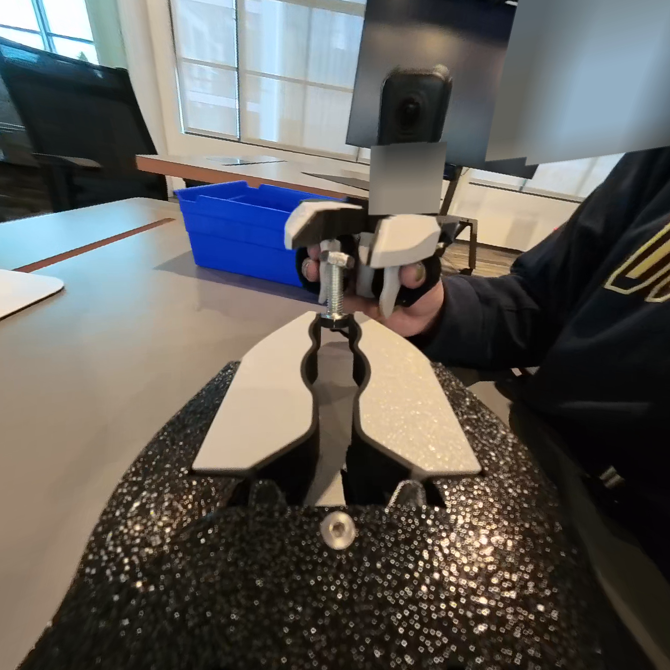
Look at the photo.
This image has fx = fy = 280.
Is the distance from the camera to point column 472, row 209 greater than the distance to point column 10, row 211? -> Yes
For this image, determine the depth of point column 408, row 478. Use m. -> Approx. 0.064 metres
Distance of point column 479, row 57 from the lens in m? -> Approx. 2.088 metres
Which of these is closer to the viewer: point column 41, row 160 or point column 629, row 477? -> Point column 629, row 477
